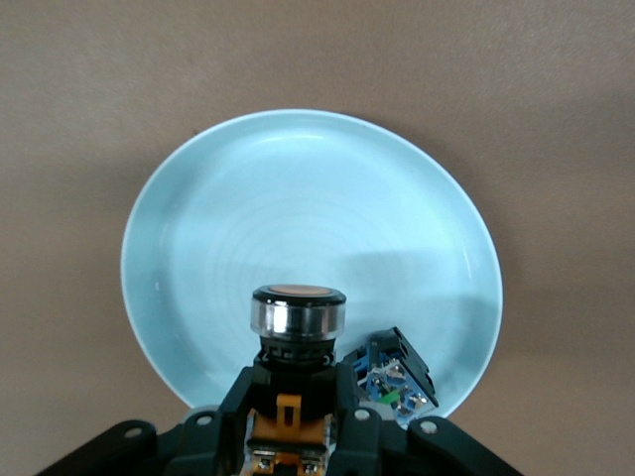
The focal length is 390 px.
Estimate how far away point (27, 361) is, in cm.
25.1
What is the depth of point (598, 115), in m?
0.157
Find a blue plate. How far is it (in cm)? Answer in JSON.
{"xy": [292, 195], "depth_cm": 18.6}
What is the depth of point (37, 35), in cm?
18.0
